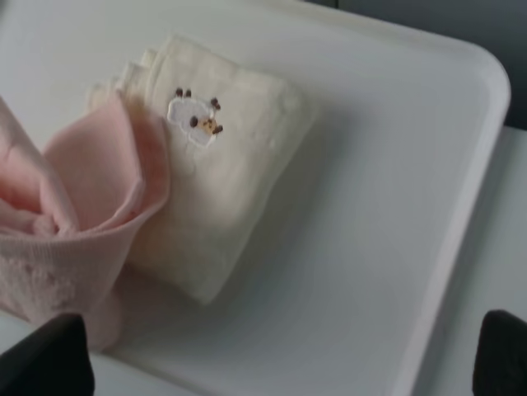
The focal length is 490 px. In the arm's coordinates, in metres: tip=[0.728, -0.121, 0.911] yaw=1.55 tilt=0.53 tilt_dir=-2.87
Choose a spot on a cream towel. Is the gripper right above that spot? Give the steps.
Cream towel: at (238, 165)
Spot straight below the gripper: (322, 286)
Error right in the picture: about -0.047 m
Error up in the picture: about 0.072 m
Picture right, in the arm's axes = (cos(yaw), sin(yaw)) = (cos(1.55), sin(1.55)) = (0.021, 1.000)
Picture up, in the arm's axes = (-sin(yaw), cos(yaw)) = (-1.000, 0.021)
Move = error right * picture right + error up * picture up = -0.047 * (0.021, 1.000) + 0.072 * (-1.000, 0.021) = (-0.073, -0.045) m
Target = tip + move = (0.728, -0.121) + (-0.073, -0.045) = (0.655, -0.166) m
Length of the move = sqrt((-0.073)^2 + (-0.045)^2) = 0.086 m
Lined up (within 0.02 m)? 0.086 >= 0.02, so no
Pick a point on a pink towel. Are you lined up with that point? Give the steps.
Pink towel: at (90, 190)
Spot straight below the gripper: (322, 286)
Error right in the picture: about -0.130 m
Error up in the picture: about 0.058 m
Picture right, in the arm's axes = (cos(yaw), sin(yaw)) = (cos(1.55), sin(1.55)) = (0.021, 1.000)
Picture up, in the arm's axes = (-sin(yaw), cos(yaw)) = (-1.000, 0.021)
Move = error right * picture right + error up * picture up = -0.130 * (0.021, 1.000) + 0.058 * (-1.000, 0.021) = (-0.061, -0.129) m
Target = tip + move = (0.728, -0.121) + (-0.061, -0.129) = (0.667, -0.250) m
Length of the move = sqrt((-0.061)^2 + (-0.129)^2) = 0.143 m
Lined up (within 0.02 m)? 0.143 >= 0.02, so no
